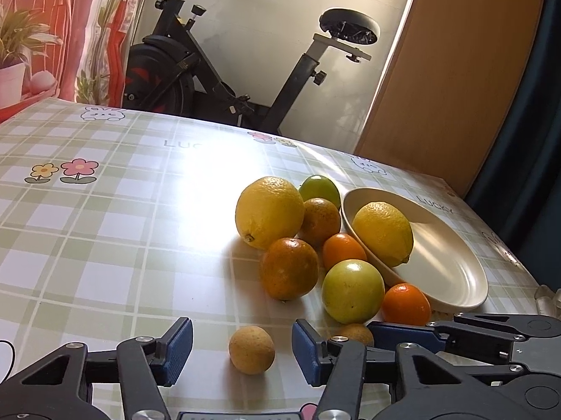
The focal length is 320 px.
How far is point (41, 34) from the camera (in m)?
0.438
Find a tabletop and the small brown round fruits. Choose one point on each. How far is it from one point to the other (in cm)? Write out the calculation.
Tabletop: at (86, 261), depth ≈ 20.3 cm
Small brown round fruits: at (251, 350), depth ≈ 15.9 cm
Difference across the image ≈ 12.1 cm
Depth difference = 20.3 − 15.9 = 4.4 cm
Straight-line distance = √(difference across the image² + depth difference²) = √(12.1² + 4.4²) = 12.9 cm
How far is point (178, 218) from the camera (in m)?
0.265
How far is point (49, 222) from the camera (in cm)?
22.0
